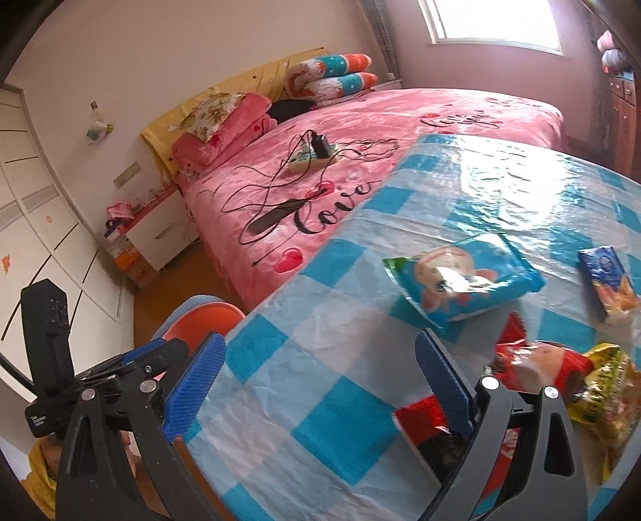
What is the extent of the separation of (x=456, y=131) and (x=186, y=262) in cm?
174.2

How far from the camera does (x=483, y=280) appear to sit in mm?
138

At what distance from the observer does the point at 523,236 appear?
0.572ft

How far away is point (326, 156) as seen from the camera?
68.3 centimetres

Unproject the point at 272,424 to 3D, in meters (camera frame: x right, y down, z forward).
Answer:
(-0.035, 0.109, 0.143)

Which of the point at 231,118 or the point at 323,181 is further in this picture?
the point at 231,118

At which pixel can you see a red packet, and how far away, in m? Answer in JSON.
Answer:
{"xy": [421, 425], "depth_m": 0.105}

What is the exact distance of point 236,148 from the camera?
1361 mm

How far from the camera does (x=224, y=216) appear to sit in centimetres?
68.0

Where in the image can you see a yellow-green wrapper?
(605, 389)

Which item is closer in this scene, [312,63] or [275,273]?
[275,273]

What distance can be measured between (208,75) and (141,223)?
131.3 cm

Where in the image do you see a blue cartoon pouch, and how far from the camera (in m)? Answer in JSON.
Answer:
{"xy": [465, 277], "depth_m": 0.143}

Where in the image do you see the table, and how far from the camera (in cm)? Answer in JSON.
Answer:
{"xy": [321, 401], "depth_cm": 14.6}

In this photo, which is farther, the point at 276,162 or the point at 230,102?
the point at 230,102

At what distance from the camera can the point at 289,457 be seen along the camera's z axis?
0.12 m

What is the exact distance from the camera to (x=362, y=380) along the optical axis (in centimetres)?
14.9

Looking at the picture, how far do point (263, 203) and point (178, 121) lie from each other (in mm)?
1561

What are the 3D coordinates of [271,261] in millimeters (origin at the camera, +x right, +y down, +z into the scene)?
(-89, -7, 421)

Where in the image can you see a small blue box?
(609,277)

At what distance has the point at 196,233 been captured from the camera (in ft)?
5.38

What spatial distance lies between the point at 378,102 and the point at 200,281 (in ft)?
4.98
